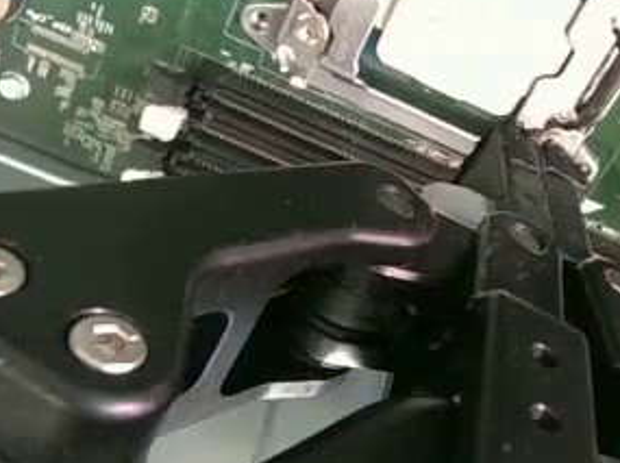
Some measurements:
Q: Has pixel (1, 42) got more than 0.33 m of space between it and the camera? (Y/N)
A: N
Q: Has pixel (142, 218) got more than 0.2 m of space between it and the camera? (Y/N)
A: N
Q: Has pixel (159, 320) got more than 0.04 m of space between it and the camera? (Y/N)
A: Y
Q: Has pixel (18, 57) got more than 0.14 m of space between it and the camera? (Y/N)
A: Y
Q: Has pixel (492, 266) got more than 0.05 m of space between it and the camera? (Y/N)
A: Y
